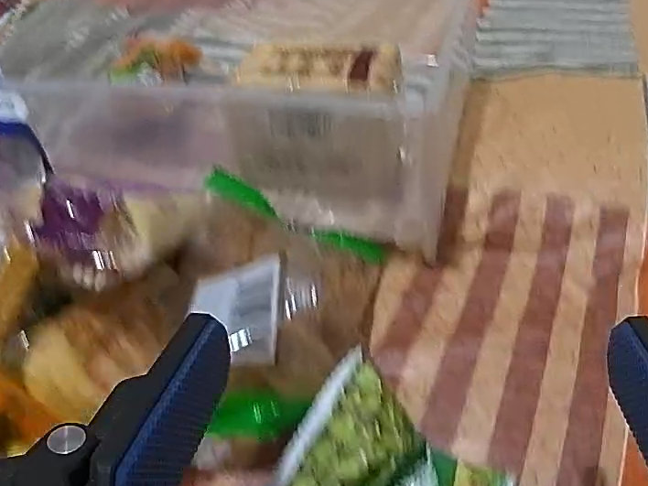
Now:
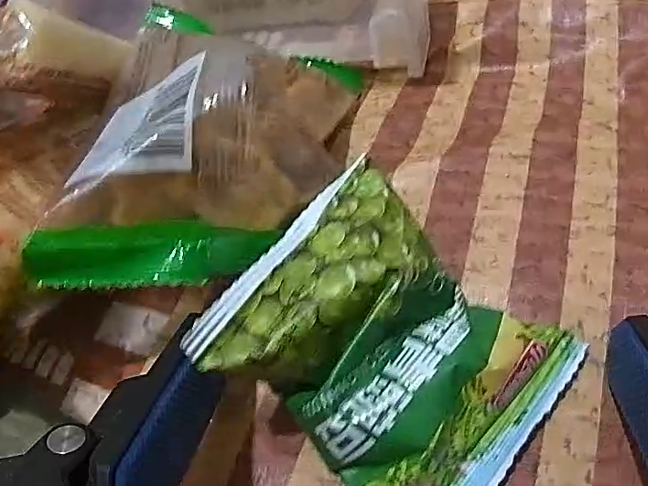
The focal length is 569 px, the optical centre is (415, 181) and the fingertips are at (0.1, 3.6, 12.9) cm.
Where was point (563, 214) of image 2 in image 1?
[532, 397]
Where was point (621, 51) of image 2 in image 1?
[596, 253]
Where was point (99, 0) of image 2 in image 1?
[153, 126]
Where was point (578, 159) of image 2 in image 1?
[549, 353]
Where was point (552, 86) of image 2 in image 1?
[537, 280]
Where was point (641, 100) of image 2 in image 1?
[605, 301]
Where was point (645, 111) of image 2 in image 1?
[607, 312]
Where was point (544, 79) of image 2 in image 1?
[531, 272]
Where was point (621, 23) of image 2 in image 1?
[601, 227]
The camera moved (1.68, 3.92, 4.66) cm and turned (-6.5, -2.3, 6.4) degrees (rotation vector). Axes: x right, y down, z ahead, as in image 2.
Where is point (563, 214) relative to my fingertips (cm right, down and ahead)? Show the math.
Same point in image 1: (532, 397)
Lens distortion: too large to triangulate
Depth ~ 14.0 cm
Right of the camera = (x - centre x) * depth / focal length = (563 - 415) * 14.0 / 569 = 3.6 cm
Down from the camera = (y - centre y) * depth / focal length = (214 - 181) * 14.0 / 569 = 0.8 cm
From the fingertips = (right, down, depth) - fingertips = (3.6, 0.8, 14.0) - (0.1, 3.6, 12.9) = (3.5, -2.8, 1.1) cm
Between the fingers? no
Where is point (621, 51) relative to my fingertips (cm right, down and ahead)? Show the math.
Same point in image 1: (596, 253)
Lens distortion: too large to triangulate
Depth ~ 18.1 cm
Right of the camera ~ 7.0 cm
Down from the camera ~ -4.4 cm
From the fingertips = (right, down, depth) - fingertips = (7.0, -4.4, 18.1) - (0.1, 3.6, 12.9) = (6.9, -8.0, 5.2) cm
Between the fingers? no
